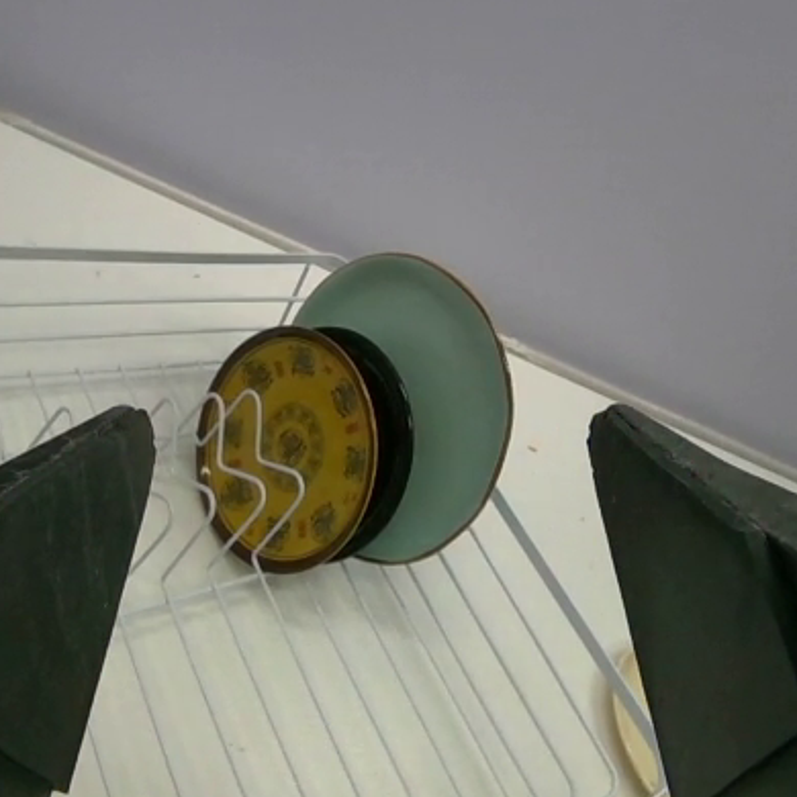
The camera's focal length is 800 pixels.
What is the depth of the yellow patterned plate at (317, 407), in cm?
48.5
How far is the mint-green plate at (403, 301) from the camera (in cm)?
50.5
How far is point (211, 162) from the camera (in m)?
0.75
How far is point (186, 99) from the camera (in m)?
0.71
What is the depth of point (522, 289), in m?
0.84
